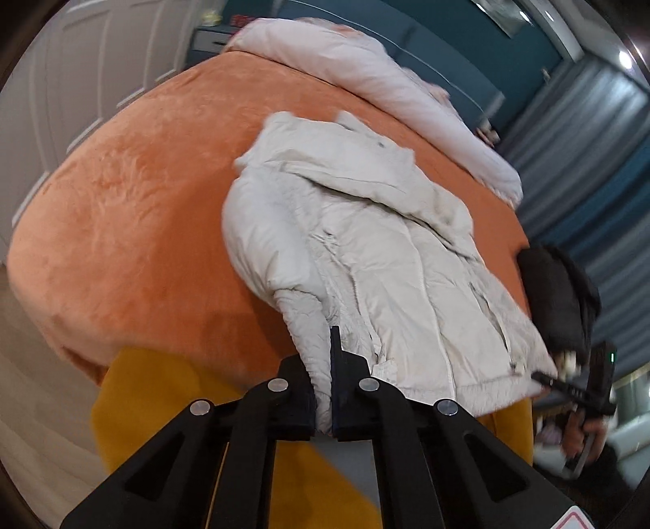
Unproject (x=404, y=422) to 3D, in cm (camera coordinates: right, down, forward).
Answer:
(2.3, 4.3, 6.1)

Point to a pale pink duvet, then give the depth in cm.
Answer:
(365,81), 74.8 cm

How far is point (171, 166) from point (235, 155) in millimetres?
107

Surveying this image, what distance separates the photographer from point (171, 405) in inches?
6.24

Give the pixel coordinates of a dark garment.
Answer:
(556, 301)

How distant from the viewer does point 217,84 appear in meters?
0.449

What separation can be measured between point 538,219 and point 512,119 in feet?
3.586

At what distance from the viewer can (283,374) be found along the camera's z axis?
0.089 meters

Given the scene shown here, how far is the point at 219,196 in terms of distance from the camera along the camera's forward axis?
294 mm

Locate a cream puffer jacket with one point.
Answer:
[365, 228]

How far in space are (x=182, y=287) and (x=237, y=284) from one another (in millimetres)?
58

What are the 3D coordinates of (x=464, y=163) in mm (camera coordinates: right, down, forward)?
(635, -508, 952)

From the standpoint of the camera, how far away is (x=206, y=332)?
0.212 m

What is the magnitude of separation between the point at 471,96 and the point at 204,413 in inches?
88.47

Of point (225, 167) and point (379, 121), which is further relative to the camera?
point (379, 121)

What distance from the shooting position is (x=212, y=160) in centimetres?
32.0

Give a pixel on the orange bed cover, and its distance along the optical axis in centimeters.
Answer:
[142, 195], 23.9 centimeters

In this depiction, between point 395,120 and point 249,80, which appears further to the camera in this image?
point 395,120

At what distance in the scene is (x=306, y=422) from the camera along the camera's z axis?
0.216 ft

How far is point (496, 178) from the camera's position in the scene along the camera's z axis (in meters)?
1.022

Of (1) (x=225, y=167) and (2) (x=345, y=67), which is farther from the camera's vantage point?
(2) (x=345, y=67)
